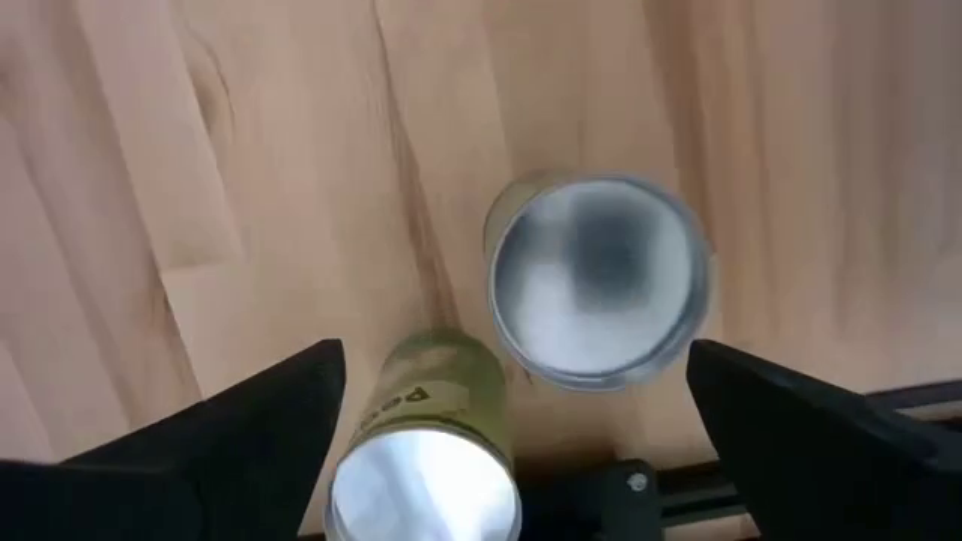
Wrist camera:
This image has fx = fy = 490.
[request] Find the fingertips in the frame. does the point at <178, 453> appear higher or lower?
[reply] Lower
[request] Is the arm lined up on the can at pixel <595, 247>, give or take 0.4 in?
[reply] No
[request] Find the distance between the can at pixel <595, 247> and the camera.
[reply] Approx. 5.2 in
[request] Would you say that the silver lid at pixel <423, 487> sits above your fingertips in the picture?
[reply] No
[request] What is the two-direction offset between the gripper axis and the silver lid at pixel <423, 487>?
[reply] Left: 1.1 in and down: 2.5 in
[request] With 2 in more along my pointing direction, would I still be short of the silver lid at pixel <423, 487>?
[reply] No
